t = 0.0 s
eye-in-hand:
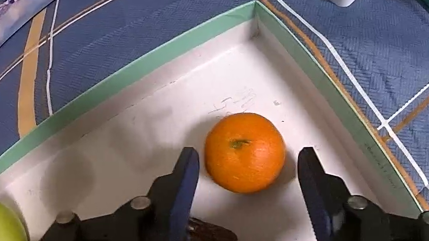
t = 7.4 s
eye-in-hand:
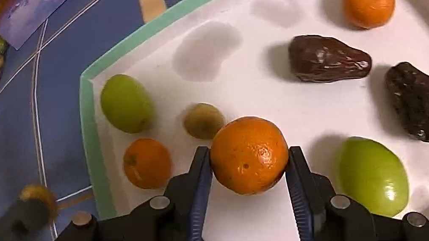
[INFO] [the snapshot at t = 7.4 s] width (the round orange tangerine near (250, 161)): 3.3 centimetres.
